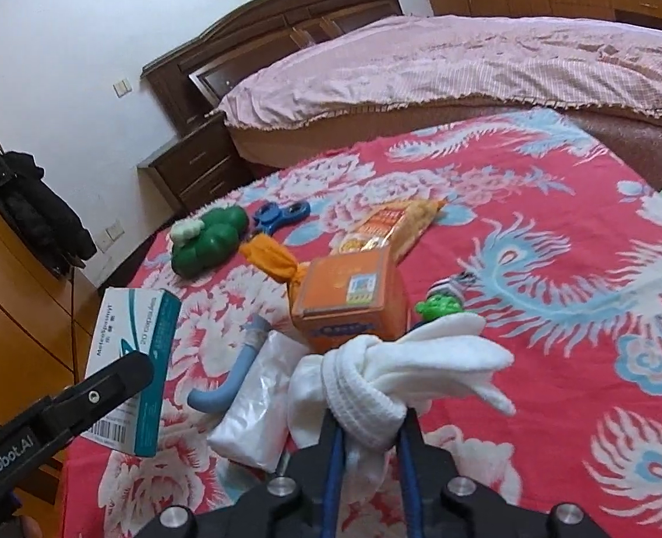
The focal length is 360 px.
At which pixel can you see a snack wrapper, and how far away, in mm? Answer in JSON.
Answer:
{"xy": [390, 228], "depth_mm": 237}

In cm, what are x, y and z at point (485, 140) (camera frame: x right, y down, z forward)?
(15.6, -14.1, 33.6)

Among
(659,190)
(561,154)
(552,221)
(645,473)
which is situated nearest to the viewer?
(645,473)

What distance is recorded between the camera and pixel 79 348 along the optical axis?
90.3 centimetres

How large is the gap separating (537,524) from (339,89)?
48.68 inches

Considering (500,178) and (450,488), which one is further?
(500,178)

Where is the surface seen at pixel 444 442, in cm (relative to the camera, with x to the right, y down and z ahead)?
(5.1, 7.7, 14.0)

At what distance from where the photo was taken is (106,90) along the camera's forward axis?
1.478 m

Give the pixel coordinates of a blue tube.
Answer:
(235, 373)

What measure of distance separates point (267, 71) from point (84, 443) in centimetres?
194.5

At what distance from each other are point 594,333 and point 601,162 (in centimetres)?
20.0

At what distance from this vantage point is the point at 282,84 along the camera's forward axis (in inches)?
57.96

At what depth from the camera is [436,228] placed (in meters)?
0.253

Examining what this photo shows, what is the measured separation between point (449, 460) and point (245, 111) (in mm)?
1693

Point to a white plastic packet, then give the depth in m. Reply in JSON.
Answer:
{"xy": [262, 414], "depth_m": 0.163}

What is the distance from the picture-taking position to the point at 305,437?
0.401ft

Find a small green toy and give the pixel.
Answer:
(439, 306)

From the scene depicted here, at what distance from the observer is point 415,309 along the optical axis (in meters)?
0.204

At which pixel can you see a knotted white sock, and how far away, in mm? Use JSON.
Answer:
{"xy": [383, 384], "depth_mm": 107}

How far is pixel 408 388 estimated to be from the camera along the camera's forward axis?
0.106m

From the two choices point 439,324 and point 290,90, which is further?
point 290,90

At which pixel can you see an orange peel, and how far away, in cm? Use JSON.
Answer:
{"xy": [270, 259], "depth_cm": 20.2}

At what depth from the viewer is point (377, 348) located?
0.117m
